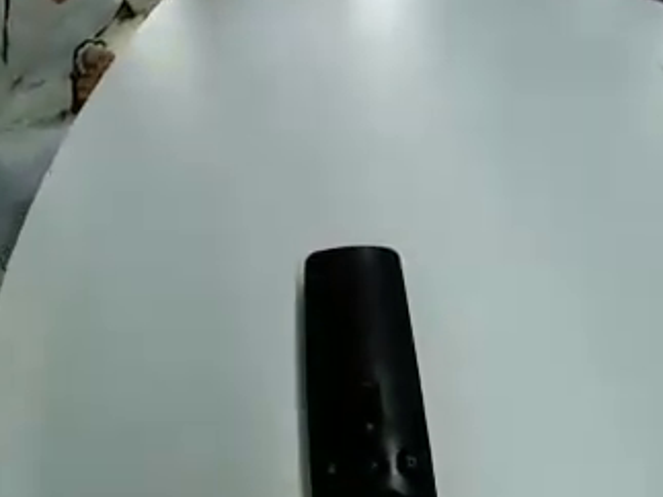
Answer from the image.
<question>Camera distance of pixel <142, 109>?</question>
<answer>31.1 centimetres</answer>
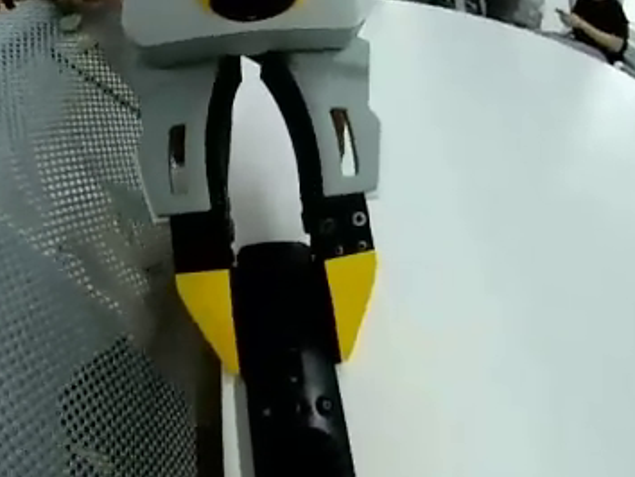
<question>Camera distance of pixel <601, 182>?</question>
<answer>29.3 centimetres</answer>
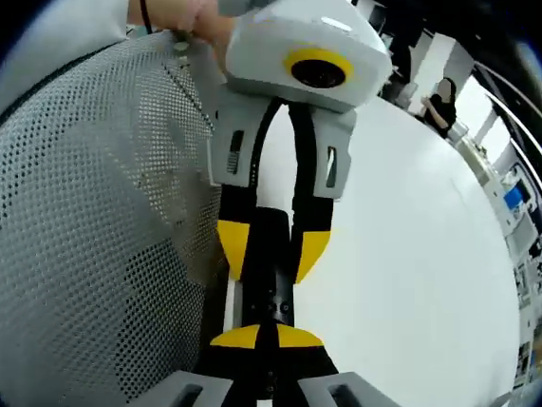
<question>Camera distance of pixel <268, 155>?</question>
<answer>24.3 centimetres</answer>
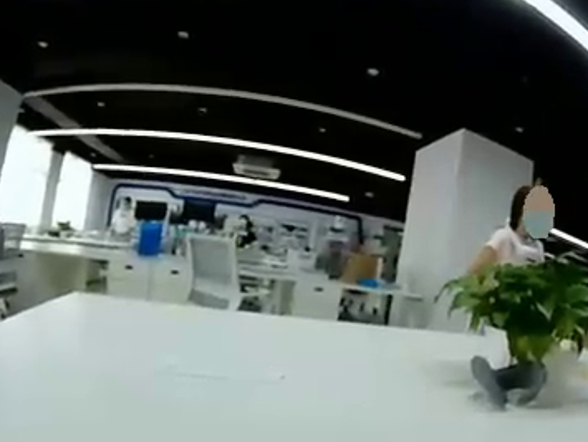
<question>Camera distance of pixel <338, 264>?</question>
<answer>323.0 centimetres</answer>
